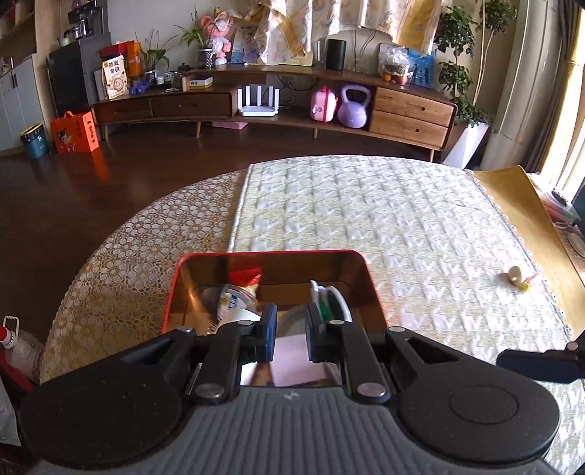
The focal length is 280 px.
> Give me the depth of the small wooden toy at pixel (515, 276).
31.4 centimetres
> Is the yellow mat at pixel (522, 204) farther from the camera than the quilted cloth at pixel (368, 219), or is it the other way around?
The yellow mat
> Can you estimate how far the small wooden toy at pixel (515, 276) is from the long sideboard at pixel (294, 104)?
174.9 centimetres
> Given point (406, 121) and the red tin box at pixel (175, 289), return the one farther from the camera.
Point (406, 121)
> How much farther away does point (233, 158) sit than point (257, 326)?
141.3 centimetres
